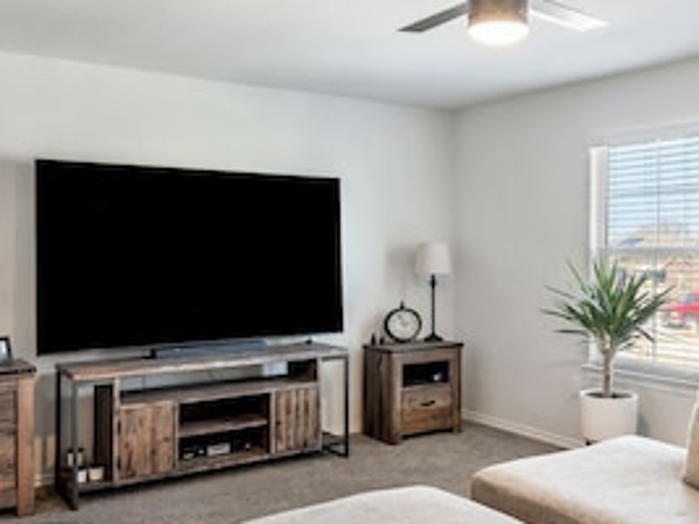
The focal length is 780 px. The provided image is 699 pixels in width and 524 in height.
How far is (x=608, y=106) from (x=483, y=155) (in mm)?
1228

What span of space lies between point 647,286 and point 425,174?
6.65 feet

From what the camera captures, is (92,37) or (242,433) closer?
(92,37)

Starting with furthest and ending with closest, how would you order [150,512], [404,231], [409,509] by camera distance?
[404,231], [150,512], [409,509]

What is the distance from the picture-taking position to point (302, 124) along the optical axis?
17.8 feet

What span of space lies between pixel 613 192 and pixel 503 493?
8.86 ft

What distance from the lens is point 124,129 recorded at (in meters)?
4.83

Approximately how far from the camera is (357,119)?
5.63 m

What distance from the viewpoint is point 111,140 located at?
189 inches

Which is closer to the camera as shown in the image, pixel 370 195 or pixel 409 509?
pixel 409 509

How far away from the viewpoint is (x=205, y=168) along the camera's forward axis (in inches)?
198

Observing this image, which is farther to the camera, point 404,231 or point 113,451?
point 404,231

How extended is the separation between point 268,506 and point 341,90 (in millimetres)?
2713

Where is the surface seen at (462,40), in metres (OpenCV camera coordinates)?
(0.59, -1.14, 3.95)

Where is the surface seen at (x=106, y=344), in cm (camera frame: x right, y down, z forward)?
(-130, 45, 456)

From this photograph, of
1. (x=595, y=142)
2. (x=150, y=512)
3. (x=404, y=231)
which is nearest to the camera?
(x=150, y=512)

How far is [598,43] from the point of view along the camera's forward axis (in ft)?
12.9

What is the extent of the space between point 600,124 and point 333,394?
2.58 m

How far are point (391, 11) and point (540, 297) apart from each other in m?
2.53

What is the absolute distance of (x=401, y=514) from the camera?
2.35 m

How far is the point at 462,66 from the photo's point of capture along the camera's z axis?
450 centimetres

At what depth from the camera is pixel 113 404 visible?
171 inches

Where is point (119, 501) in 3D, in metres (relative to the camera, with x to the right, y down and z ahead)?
(-1.14, 1.22, 4.25)
